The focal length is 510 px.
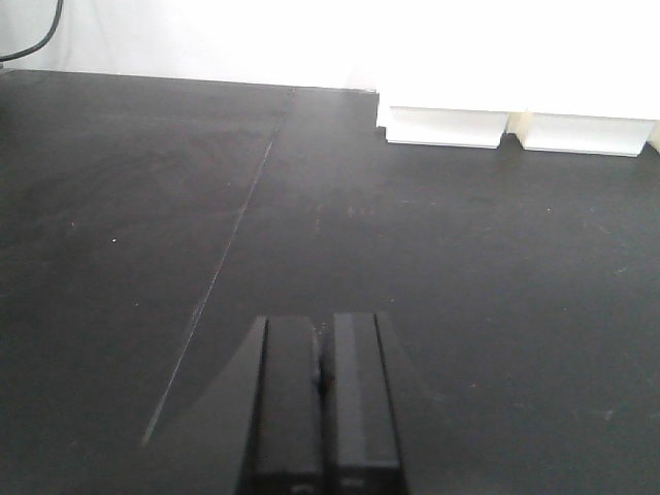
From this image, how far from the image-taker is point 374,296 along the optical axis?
0.359 m

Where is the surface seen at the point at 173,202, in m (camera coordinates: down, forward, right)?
(-0.020, 0.460, -0.132)

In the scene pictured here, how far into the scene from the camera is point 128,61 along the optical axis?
0.780 metres

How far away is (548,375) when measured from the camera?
1.003ft

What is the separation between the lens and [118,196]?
465 millimetres

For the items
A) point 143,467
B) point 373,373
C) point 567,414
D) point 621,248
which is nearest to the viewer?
point 143,467

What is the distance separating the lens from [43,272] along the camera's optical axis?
36.9cm

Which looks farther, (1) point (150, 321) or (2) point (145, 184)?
(2) point (145, 184)

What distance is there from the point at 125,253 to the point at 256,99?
1.219ft

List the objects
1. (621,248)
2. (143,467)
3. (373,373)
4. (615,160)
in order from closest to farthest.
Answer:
(143,467) → (373,373) → (621,248) → (615,160)

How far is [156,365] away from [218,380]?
233 millimetres

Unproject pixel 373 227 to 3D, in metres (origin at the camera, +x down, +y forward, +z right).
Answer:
(0.002, 0.435, 0.046)

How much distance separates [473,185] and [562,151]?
14.8cm

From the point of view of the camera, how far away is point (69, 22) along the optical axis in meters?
0.758

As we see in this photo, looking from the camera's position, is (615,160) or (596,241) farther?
(615,160)

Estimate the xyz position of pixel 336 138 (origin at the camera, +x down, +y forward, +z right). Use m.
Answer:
(-0.100, 0.595, 0.019)

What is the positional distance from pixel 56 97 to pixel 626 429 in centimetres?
71.1

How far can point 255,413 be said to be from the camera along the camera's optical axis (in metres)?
0.079

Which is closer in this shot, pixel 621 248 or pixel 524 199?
pixel 621 248

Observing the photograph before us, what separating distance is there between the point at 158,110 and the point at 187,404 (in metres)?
0.468

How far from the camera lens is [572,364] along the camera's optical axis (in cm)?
31.4

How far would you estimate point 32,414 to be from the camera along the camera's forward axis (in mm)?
270

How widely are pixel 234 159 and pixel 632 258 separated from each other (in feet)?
1.231
